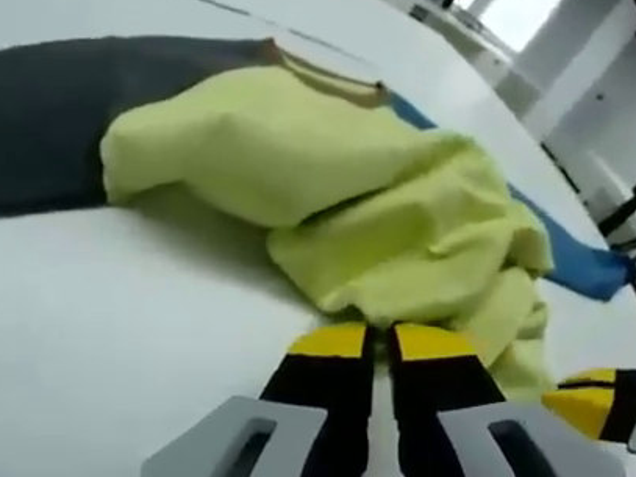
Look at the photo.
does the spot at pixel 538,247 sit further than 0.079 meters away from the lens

yep

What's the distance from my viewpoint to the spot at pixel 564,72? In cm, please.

approx. 262.8 centimeters

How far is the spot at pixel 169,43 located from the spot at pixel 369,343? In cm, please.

approx. 24.1 centimeters

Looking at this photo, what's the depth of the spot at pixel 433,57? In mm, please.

approx. 568 millimeters

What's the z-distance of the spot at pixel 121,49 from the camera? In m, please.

approx. 0.174 meters

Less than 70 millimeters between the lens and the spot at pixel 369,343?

nope

